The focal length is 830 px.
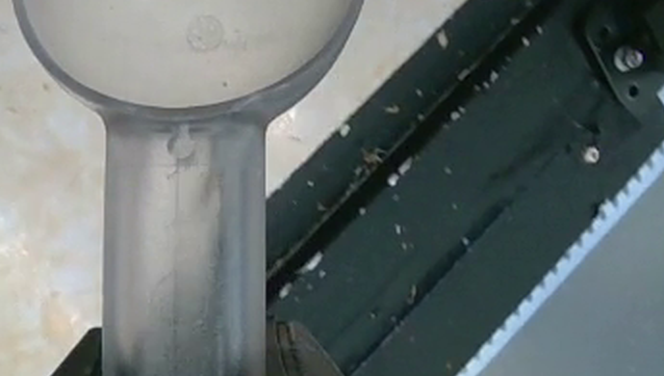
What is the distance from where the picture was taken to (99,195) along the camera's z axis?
1.119ft

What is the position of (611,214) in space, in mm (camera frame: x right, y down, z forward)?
(155, 16, 503)

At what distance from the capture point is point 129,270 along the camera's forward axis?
0.384 ft

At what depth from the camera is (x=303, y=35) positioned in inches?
4.72

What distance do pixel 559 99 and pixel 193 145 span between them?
374mm

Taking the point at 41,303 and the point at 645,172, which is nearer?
the point at 41,303

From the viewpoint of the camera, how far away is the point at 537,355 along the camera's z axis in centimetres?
49.6

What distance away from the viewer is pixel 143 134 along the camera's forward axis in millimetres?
118

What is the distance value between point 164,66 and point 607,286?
44.9 centimetres

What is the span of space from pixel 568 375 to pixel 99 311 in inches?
11.59

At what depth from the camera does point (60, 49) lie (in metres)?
0.12

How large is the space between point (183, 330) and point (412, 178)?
1.029ft

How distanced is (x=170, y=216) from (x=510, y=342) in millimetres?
394

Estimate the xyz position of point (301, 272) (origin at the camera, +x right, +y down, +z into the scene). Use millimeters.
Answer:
(-16, 41, 398)

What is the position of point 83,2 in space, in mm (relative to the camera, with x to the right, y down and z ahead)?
(-35, -26, 114)

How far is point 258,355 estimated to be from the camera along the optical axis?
12.2cm

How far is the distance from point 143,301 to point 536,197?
1.234 feet

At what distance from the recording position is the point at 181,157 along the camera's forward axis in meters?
0.12

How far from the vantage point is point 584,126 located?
478 mm
